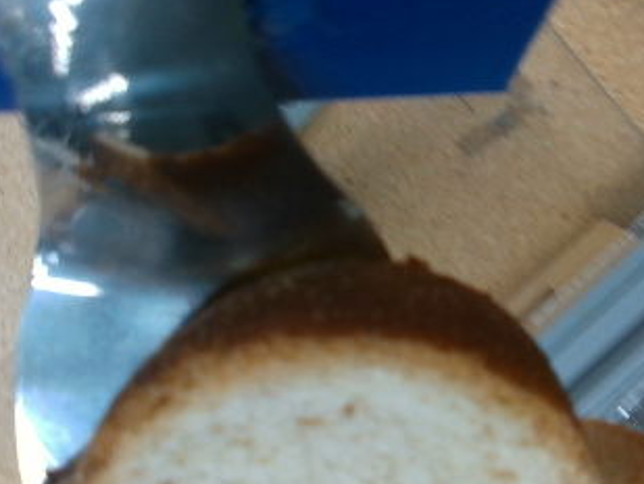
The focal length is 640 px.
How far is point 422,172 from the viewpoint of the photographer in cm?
31.1

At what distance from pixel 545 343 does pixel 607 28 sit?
0.15 metres

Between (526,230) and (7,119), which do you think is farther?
(526,230)

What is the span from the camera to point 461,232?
0.32m

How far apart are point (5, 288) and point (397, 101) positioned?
0.21 m

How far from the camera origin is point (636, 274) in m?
0.26

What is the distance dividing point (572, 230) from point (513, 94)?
7.7 centimetres

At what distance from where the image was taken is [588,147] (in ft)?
1.03

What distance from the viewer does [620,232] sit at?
308 mm

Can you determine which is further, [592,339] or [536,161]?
[536,161]

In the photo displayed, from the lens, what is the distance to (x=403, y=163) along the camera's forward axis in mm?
309

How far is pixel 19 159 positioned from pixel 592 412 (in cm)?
27.2

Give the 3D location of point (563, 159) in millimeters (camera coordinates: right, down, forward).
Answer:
(120, -41, 315)

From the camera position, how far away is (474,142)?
30.9 cm

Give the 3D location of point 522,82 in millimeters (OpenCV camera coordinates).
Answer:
(95, -76, 303)

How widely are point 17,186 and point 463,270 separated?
8.64 inches

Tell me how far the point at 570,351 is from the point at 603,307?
23mm

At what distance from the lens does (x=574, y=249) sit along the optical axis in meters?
0.33

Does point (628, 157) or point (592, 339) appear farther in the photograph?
point (628, 157)

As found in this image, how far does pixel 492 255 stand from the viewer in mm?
327

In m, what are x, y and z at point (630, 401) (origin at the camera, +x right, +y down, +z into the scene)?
(0.123, 0.064, 0.256)
